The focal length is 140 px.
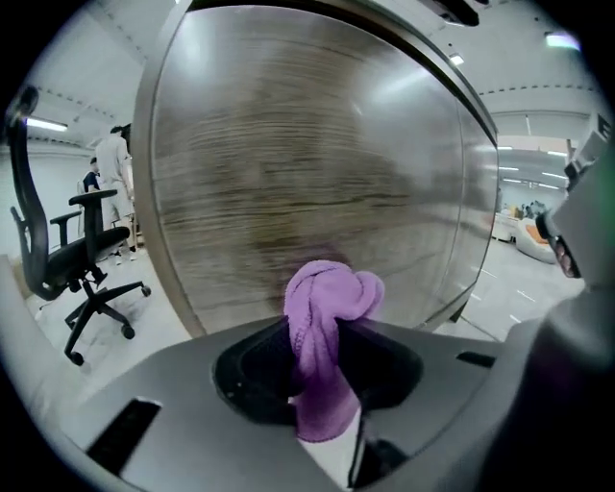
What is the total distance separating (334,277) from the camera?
0.320 feet

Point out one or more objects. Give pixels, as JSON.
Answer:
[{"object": "bunched purple cloth", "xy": [325, 307]}, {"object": "wood-grain cabinet door", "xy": [317, 153]}]

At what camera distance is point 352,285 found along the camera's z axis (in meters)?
0.096

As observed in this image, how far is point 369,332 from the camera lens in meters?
0.065
